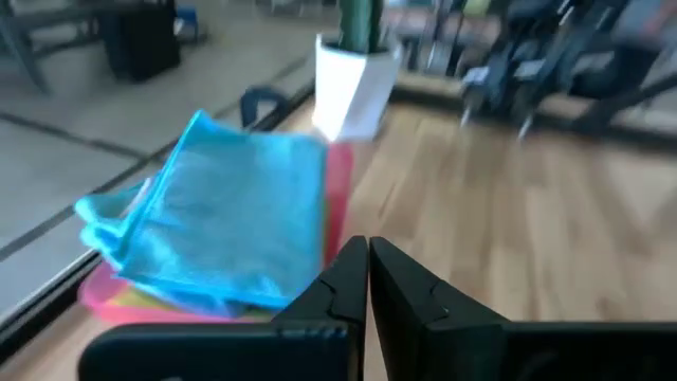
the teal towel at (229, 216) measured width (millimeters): 182
